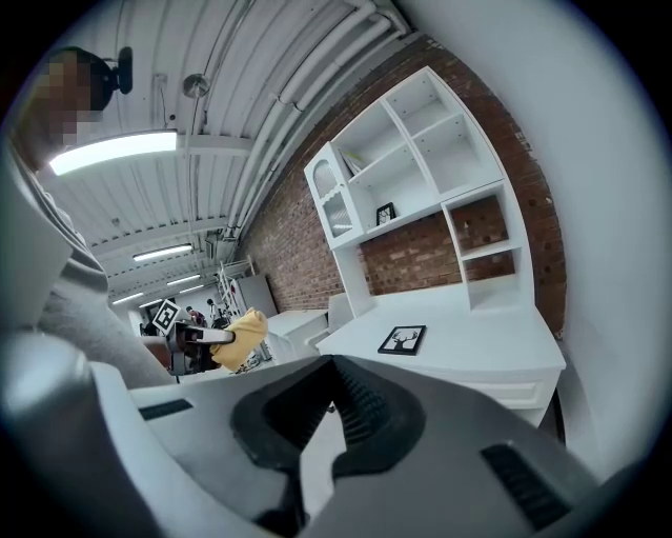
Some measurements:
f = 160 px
**how far away is the surface at [410, 272] from the camera in this shot
[meters]**
About 1.0 m.

**Is the camera closer to the surface at [406, 218] than to the surface at [282, 157]? Answer yes or no.**
Yes.

**Say which is more distant from the camera: the surface at [232, 221] or the surface at [312, 248].**
The surface at [232, 221].

**Say whether the surface at [302, 322] is located less than 0.8 m from the camera that shot this. Answer yes or no.**
No.

**So how far away from us is the surface at [207, 156] in this picture? [meters]**
About 1.4 m.

